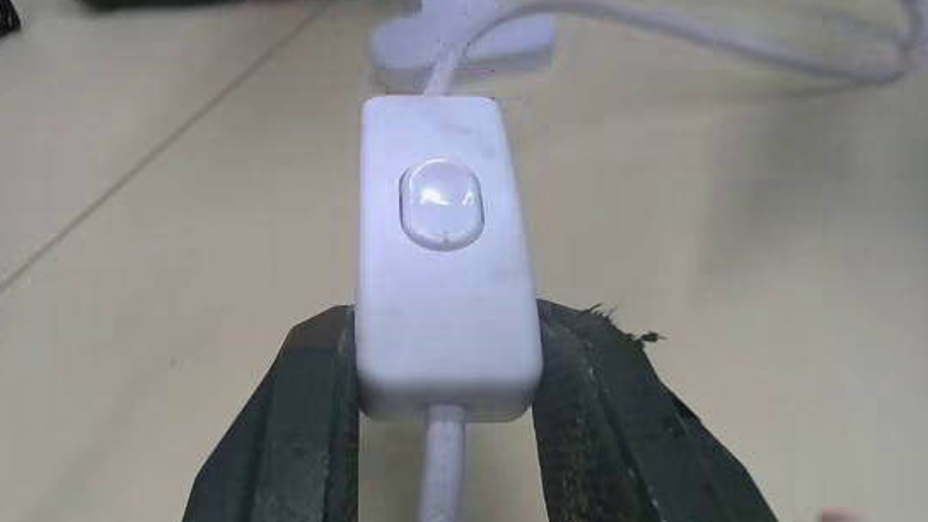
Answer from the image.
Prompt: If you measured straight from the switch to the oval rocker button with a ruler, what would you get (millimeters)?
Response: 7

Prompt: How wide must the gripper open to fit around the oval rocker button (millimeters)?
Response: 12

Prompt: How far should the jaws open to grab the switch (millimeters)?
Response: 22

